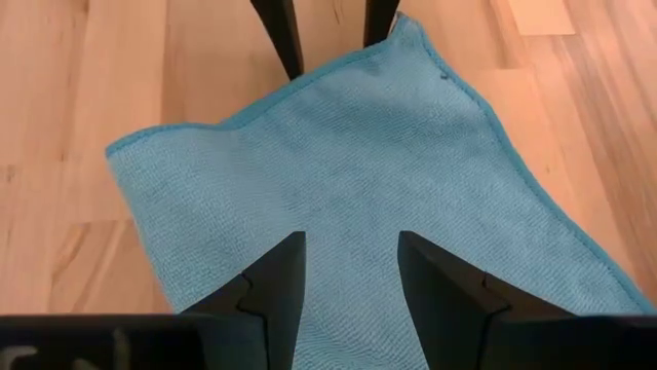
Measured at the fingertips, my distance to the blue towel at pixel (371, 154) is 9.0 cm.
